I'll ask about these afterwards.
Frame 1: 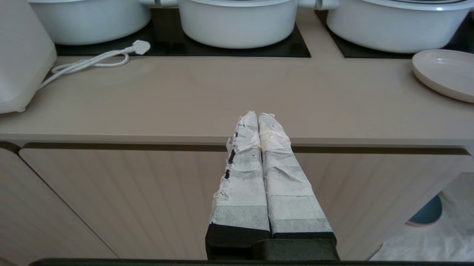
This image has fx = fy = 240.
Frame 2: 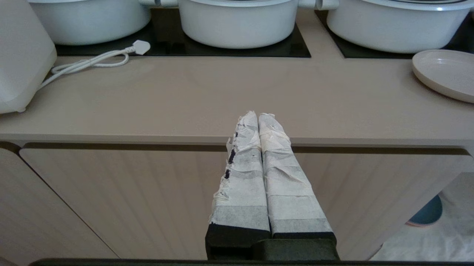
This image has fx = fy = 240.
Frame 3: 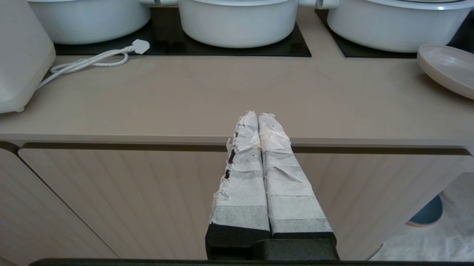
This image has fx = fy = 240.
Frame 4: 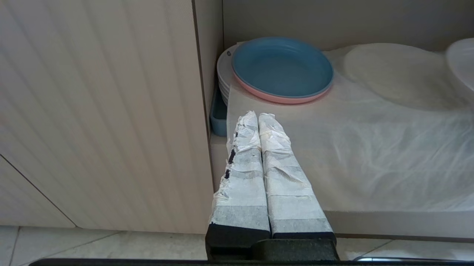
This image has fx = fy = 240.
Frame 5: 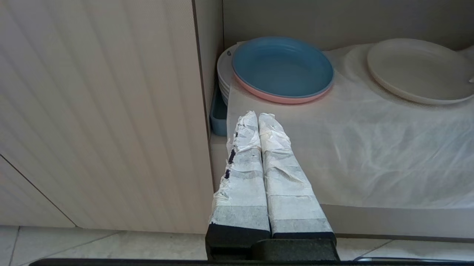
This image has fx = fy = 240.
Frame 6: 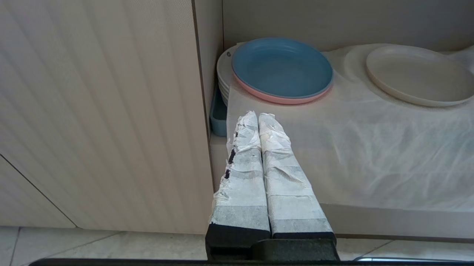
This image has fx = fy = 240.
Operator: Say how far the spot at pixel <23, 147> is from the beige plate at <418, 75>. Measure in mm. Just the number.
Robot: 756
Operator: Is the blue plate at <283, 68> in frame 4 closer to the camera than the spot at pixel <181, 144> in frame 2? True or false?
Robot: false
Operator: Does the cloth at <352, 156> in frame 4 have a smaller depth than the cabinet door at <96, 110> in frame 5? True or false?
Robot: false
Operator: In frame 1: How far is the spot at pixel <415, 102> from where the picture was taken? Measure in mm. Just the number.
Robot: 444
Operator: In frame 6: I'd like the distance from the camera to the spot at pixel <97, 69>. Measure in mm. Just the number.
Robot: 300
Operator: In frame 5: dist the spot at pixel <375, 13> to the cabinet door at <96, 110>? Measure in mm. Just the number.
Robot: 642
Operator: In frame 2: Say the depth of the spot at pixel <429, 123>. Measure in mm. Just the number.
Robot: 401
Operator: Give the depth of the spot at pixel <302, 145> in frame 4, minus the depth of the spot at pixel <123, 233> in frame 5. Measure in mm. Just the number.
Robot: -295
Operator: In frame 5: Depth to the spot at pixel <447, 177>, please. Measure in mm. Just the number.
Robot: 445
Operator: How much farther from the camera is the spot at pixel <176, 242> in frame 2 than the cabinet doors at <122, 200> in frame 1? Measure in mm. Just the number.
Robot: 151
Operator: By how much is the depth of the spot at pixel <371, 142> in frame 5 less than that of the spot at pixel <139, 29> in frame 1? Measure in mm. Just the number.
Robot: 251
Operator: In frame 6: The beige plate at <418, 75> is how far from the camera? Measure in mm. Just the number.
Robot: 472
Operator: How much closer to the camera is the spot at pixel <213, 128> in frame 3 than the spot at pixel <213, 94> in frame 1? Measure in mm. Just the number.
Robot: 69
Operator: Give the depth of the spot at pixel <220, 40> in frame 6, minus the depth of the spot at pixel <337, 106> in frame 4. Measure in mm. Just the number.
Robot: 143
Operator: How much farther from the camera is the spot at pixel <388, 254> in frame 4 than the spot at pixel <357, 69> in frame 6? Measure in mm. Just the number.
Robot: 192
